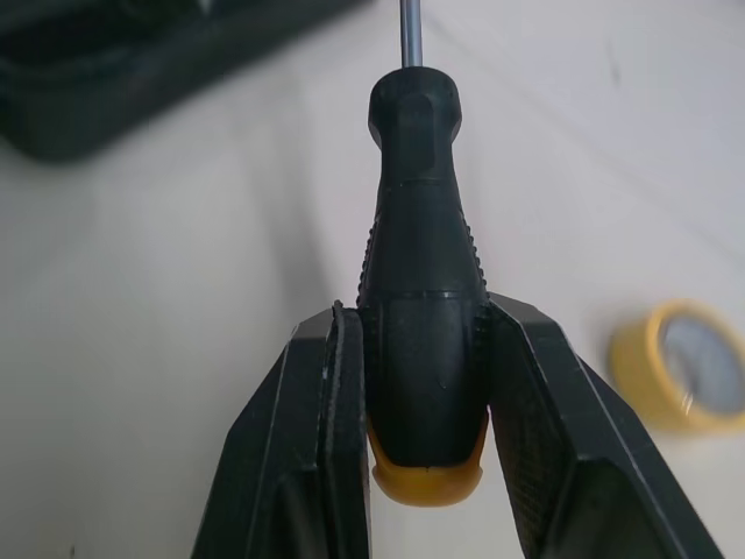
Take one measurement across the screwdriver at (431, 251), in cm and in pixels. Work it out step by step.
Real span ≈ 2.1 cm
Endpoints: (366, 255), (474, 250)
Apparent span = √((474 - 366)² + (255 - 250)²) = 108 px
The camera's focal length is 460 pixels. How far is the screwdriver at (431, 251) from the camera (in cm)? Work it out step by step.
Distance = focal length · real span / apparent span = 460 · 2.1 / 108 = 8.9 cm
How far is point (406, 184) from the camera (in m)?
0.09
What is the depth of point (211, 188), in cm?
15.9
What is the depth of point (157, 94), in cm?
15.4
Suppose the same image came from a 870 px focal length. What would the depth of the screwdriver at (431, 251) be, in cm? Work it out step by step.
Distance = focal length · real span / apparent span = 870 · 2.1 / 108 = 16.9 cm
